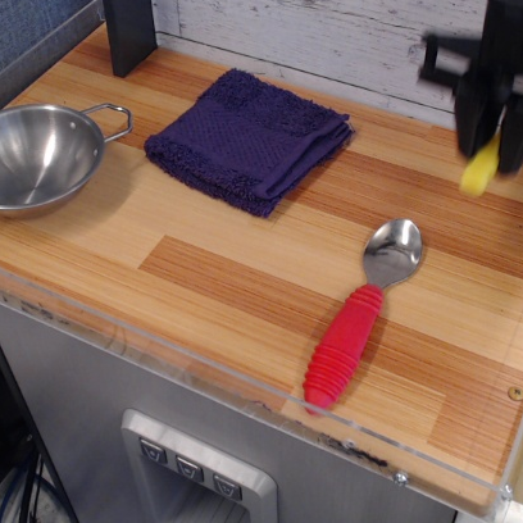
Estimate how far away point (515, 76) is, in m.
0.388
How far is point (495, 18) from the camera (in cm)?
37.8
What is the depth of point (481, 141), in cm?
43.9
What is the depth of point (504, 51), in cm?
38.5
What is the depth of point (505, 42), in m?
0.382
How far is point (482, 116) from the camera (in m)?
0.424
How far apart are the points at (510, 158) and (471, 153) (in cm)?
2.4
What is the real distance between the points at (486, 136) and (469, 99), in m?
0.039
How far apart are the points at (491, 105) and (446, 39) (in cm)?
4.7
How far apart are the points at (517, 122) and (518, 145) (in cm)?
1.4
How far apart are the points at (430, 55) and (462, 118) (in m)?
0.039
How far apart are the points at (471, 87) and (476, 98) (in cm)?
0.6
